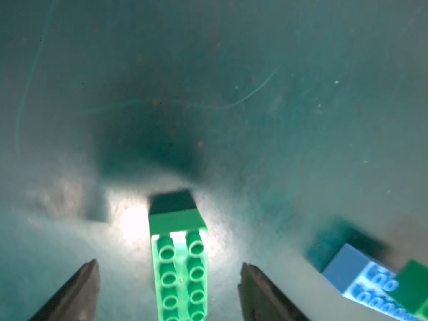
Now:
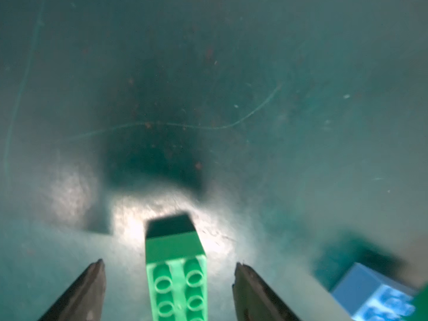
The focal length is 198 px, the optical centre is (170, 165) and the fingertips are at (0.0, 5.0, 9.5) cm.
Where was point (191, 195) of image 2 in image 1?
[192, 174]
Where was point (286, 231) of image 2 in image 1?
[281, 211]
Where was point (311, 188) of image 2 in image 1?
[304, 170]
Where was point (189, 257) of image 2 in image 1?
[192, 229]
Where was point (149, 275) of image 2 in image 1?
[154, 246]
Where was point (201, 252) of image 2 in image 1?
[202, 226]
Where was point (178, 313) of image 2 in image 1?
[179, 286]
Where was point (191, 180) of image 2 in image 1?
[193, 158]
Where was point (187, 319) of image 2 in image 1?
[188, 292]
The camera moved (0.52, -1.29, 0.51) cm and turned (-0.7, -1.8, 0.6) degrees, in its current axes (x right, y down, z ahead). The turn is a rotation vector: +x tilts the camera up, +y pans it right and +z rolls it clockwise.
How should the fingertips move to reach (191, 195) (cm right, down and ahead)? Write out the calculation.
Match in image 1: (192, 174)
Lens distortion: small
With the camera's turn undone = (192, 174) rotated by (0.7, 1.8, -0.6) degrees = (198, 171)
Shift in y = 171 - 195 = -24 px
Pixels from centre = 171 - 165 = 6 px
Depth = (focal length * move down - pixels from centre * move ahead) / shift = (198 * (-1.29) - 6 * 0.51) / (-24) = (-255.42 - 3.06) / (-24) = -258.48 / (-24) = 10.8 cm
Right of the camera = (x - centre x) * depth / focal length = (191 - 170) * 10.8 / 198 = 1.1 cm
Down from the camera = (y - centre y) * depth / focal length = (195 - 165) * 10.8 / 198 = 1.6 cm
From the fingertips = (right, down, depth) - fingertips = (1.1, 1.6, 10.8) - (0.0, 5.0, 9.5) = (1.1, -3.4, 1.3) cm
Between the fingers? no
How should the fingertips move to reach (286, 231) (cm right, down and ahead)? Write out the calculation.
Match in image 1: (281, 211)
Lens distortion: small
With the camera's turn undone = (281, 211) rotated by (0.7, 1.8, -0.6) degrees = (289, 208)
Shift in y = 208 - 231 = -23 px
Pixels from centre = 208 - 165 = 43 px
Depth = (focal length * move down - pixels from centre * move ahead) / shift = (198 * (-1.29) - 43 * 0.51) / (-23) = (-255.42 - 21.93) / (-23) = -277.35 / (-23) = 12.1 cm
Right of the camera ≈ 7.1 cm
Down from the camera ≈ 3.7 cm
From the fingertips = (right, down, depth) - fingertips = (7.1, 3.7, 12.1) - (0.0, 5.0, 9.5) = (7.1, -1.3, 2.6) cm
Between the fingers? no
